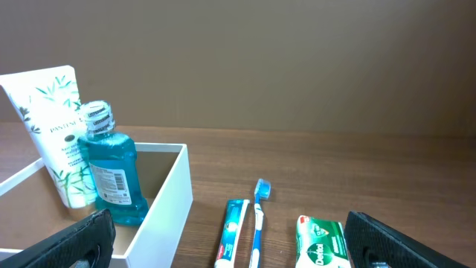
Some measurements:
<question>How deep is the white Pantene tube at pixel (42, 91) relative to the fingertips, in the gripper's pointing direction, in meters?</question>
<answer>0.199 meters</answer>
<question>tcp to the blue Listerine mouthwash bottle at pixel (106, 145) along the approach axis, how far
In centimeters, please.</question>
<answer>17.8 centimeters</answer>
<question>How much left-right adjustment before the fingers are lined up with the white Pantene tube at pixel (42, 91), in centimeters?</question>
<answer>left by 22.7 centimeters</answer>
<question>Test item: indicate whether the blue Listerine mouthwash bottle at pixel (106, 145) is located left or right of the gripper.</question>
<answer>left</answer>
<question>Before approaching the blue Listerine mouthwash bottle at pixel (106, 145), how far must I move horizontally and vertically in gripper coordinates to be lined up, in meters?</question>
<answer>left by 0.153 meters, down by 0.059 meters</answer>
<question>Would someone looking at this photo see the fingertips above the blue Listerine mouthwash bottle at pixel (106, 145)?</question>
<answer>no</answer>
